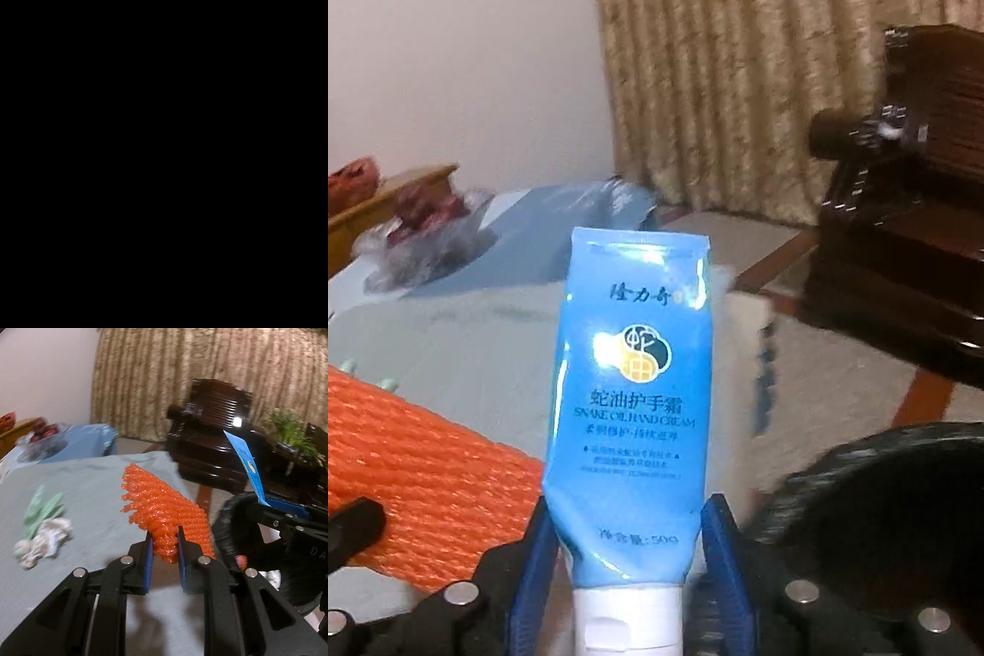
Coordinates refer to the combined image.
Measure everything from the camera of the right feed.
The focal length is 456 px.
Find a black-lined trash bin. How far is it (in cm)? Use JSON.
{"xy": [977, 552], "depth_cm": 24.8}
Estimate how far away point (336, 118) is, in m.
1.24
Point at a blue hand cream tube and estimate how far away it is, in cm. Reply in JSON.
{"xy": [633, 418], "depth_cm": 11.8}
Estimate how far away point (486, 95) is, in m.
1.68
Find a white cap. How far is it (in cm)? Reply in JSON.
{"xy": [627, 637], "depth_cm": 9.9}
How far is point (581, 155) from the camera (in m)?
2.23
